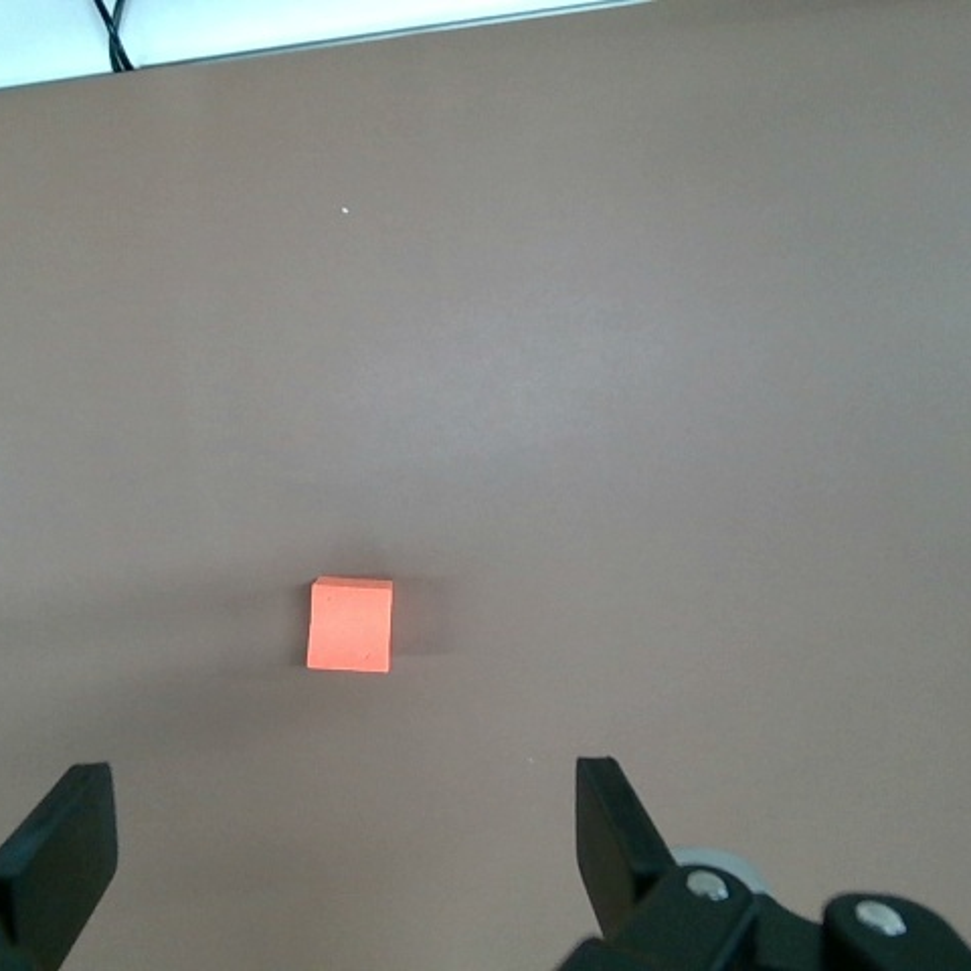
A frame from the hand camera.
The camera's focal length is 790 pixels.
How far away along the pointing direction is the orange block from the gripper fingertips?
Approx. 40.6 centimetres
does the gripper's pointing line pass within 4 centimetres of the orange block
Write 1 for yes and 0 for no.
0
